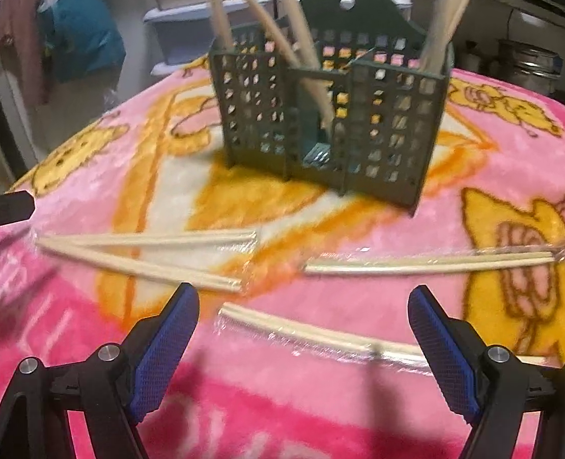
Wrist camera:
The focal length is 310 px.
Between pixel (x=504, y=0) and pixel (x=82, y=143), the more distant from the lens is pixel (x=504, y=0).
The camera depth at pixel (x=423, y=198) is 0.232 meters.
Out of pixel (x=255, y=231) and pixel (x=440, y=256), closest to the camera is pixel (x=440, y=256).
Looking at pixel (x=187, y=457) and pixel (x=354, y=365), the camera sits closer to pixel (x=187, y=457).
